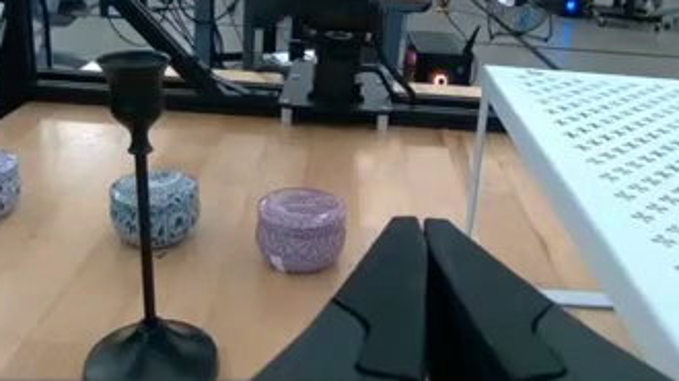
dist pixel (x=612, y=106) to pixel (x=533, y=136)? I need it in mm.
The vector from pixel (x=612, y=106) to pixel (x=533, y=136) has a length of 74 mm.
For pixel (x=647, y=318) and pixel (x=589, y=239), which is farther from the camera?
Of pixel (x=647, y=318) and pixel (x=589, y=239), the more remote from the camera is pixel (x=589, y=239).
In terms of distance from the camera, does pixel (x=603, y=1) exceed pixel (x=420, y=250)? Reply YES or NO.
YES.
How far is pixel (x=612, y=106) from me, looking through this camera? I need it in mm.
The range from the camera to pixel (x=612, y=106) is 327 mm.
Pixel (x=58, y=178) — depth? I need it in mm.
Seen from the camera, pixel (x=58, y=178) lies at a depth of 576 mm.
